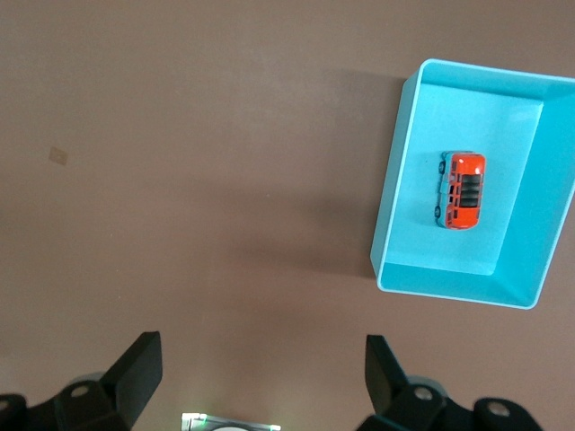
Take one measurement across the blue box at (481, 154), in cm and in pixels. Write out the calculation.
True size ≈ 32.1 cm
Opposite edges: (461, 299), (494, 68)
Size in pixels = sqrt((494 - 461)^2 + (299 - 68)^2) = 233 px
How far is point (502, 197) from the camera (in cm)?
57.4
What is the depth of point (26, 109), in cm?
55.9
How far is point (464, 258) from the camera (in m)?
0.597
